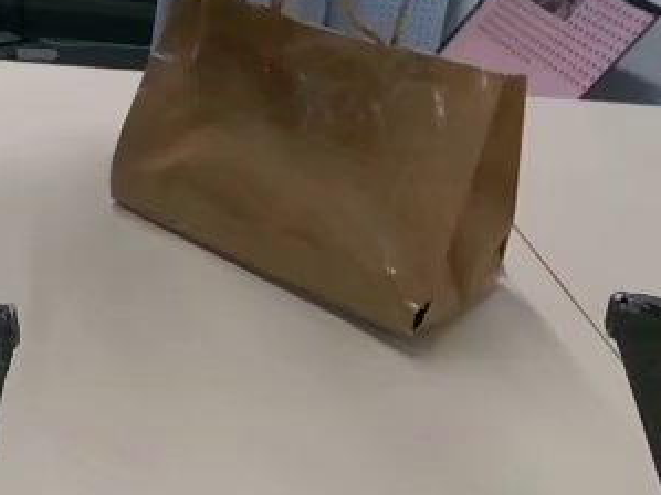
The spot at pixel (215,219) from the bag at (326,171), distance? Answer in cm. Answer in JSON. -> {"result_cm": 6.5}
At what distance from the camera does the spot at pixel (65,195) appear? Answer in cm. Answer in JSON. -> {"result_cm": 48.3}
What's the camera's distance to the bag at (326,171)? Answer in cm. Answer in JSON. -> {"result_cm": 42.9}
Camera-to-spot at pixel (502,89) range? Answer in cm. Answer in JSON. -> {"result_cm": 39.6}
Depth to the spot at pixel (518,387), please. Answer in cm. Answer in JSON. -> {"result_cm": 40.6}
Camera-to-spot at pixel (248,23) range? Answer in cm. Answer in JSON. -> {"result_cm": 45.7}
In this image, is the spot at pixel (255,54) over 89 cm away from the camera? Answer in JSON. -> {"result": false}
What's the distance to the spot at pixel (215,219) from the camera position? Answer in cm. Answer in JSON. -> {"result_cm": 45.0}
